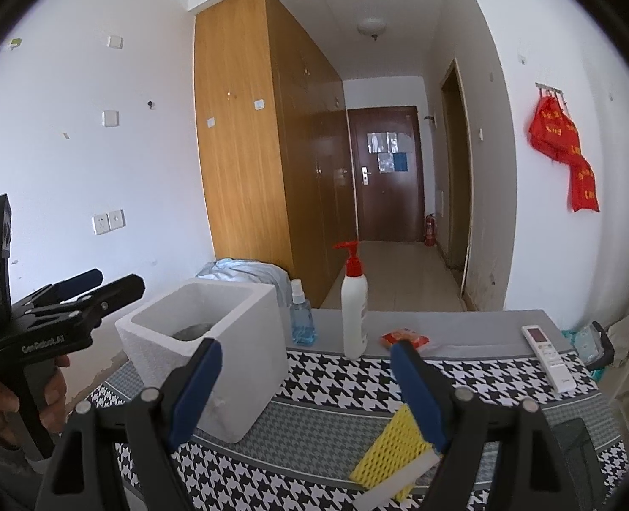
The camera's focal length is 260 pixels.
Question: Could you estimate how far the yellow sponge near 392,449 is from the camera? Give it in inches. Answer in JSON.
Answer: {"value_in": 8.6}

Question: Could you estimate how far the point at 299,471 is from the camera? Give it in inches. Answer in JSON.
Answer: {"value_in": 8.7}

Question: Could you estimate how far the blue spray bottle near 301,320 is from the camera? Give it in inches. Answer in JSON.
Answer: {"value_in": 18.1}

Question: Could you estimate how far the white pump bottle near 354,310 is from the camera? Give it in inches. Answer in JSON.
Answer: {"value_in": 15.4}

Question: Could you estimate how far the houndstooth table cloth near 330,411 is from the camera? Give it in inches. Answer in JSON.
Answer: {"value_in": 12.3}

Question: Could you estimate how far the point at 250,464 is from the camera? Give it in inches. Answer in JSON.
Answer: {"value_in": 9.0}

